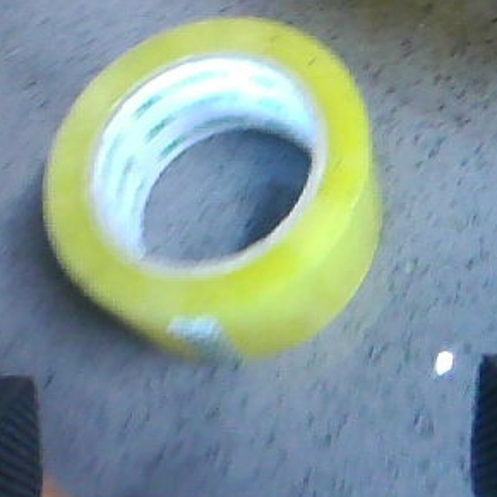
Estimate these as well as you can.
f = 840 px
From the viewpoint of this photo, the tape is 0.300 m away.
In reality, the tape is 0.112 m wide.
